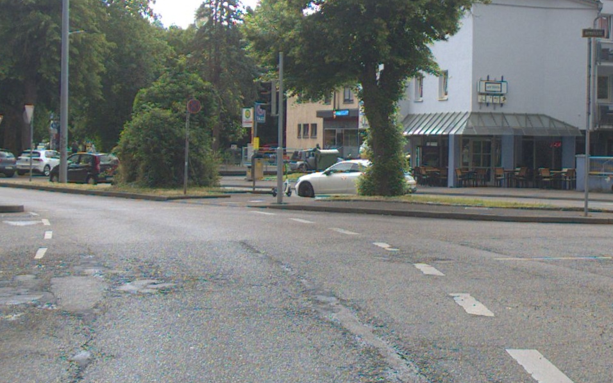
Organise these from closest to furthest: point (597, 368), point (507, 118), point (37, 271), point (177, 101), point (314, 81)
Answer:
point (597, 368), point (37, 271), point (314, 81), point (177, 101), point (507, 118)

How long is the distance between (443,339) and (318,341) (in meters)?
1.00

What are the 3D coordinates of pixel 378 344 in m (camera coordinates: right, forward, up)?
(0.57, 8.19, -1.15)

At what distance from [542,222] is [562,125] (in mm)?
26594

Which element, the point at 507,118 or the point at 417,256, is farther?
the point at 507,118

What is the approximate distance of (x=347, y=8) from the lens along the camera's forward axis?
30161mm

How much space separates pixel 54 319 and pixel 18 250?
261 inches

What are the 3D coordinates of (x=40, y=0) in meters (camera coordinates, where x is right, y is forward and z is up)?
(-15.59, 61.80, 10.73)

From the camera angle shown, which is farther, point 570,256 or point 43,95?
point 43,95

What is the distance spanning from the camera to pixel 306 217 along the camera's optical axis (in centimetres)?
2361

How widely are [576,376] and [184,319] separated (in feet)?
12.5

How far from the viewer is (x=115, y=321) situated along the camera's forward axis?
30.9 ft

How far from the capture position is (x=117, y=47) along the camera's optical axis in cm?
8087

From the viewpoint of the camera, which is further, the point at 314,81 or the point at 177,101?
the point at 177,101

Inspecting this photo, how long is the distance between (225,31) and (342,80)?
45.6 meters

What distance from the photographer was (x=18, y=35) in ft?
205

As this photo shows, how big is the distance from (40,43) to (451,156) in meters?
27.6

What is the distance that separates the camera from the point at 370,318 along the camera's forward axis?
9339 millimetres

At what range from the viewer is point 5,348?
27.0 feet

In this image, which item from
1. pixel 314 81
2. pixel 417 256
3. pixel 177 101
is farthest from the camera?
pixel 177 101

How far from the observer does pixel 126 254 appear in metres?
15.1

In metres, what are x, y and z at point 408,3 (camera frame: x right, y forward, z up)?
(2.81, 28.26, 4.95)

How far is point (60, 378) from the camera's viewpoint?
722 centimetres
